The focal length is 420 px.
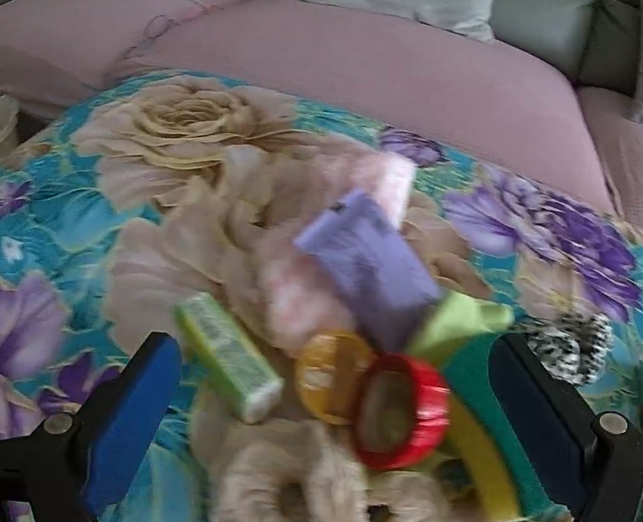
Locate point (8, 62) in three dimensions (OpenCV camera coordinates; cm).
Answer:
(-70.3, -41.9, 64.8)

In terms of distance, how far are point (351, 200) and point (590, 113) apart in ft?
2.294

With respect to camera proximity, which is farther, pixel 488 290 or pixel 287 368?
pixel 488 290

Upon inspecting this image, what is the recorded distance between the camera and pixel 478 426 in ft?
0.556

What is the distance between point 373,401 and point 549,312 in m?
0.166

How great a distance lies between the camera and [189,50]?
0.534 m

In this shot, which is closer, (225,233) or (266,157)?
(225,233)

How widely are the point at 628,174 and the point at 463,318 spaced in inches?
19.24

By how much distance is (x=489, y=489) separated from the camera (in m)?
0.164

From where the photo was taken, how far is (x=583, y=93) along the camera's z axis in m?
0.742

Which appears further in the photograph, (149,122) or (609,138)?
(609,138)

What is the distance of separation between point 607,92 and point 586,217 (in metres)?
0.603

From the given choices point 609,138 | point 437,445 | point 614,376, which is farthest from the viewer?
point 609,138

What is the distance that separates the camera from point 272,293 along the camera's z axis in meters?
0.239

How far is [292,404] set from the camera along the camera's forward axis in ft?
0.714

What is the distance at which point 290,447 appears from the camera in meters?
0.193

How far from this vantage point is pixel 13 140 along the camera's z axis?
2.232 feet

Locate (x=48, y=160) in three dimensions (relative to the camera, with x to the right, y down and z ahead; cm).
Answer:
(-25.3, -8.7, 31.6)

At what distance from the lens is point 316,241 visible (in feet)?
0.744

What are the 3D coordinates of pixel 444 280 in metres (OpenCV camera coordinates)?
(0.088, 0.015, 0.289)

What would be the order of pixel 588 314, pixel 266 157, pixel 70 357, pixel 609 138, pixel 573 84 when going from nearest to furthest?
pixel 70 357
pixel 588 314
pixel 266 157
pixel 609 138
pixel 573 84

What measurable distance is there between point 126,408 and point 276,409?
0.473ft

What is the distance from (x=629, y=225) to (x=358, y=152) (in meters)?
0.326
